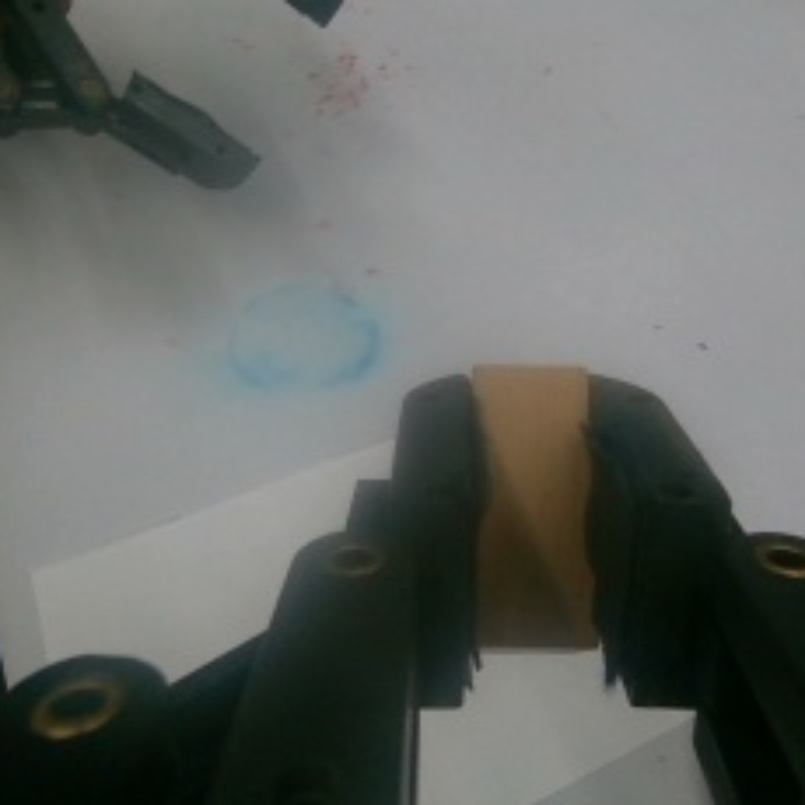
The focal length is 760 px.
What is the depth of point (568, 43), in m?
0.348
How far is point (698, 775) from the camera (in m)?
0.181
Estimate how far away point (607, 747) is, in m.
0.183
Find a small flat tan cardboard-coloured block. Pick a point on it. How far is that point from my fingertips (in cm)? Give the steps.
Where the fingertips would meet: pixel (524, 464), depth: about 11.2 cm
Small flat tan cardboard-coloured block: pixel (530, 509), depth: about 9.7 cm
Ahead = object depth - fingertip depth = 9.7 - 11.2 = -1.5 cm
Right of the fingertips: about 0.0 cm
Down from the fingertips: about 0.5 cm
Straight-line distance = sqrt(ahead^2 + right^2 + down^2) = sqrt((-1.5)^2 + 0.0^2 + 0.5^2) = 1.6 cm
